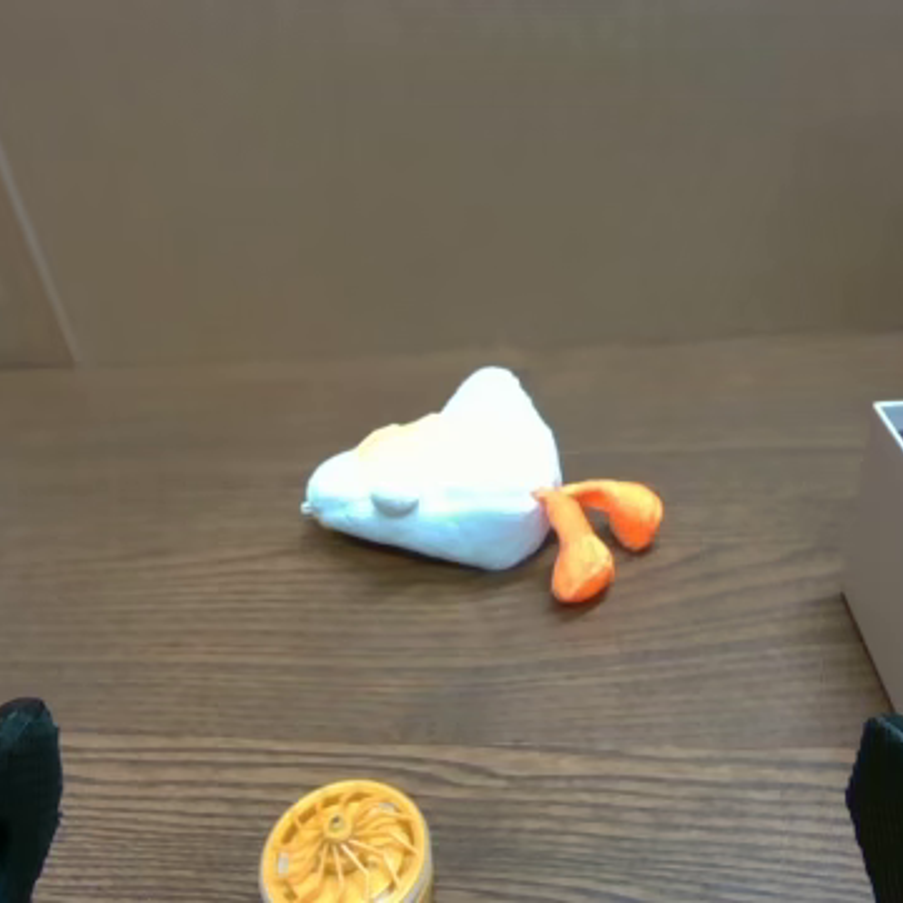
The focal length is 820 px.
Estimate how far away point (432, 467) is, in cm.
36.1
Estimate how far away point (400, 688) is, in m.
0.329
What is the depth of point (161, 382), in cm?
62.7
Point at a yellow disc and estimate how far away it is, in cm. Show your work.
Location: (349, 841)
Edges: (267, 841), (427, 841)
Size in the image = 427 - 267 = 160 px
Actual size: about 4.9 cm
Depth = focal length * actual size / size in the image = 820 * 4.9 / 160 = 25.1 cm
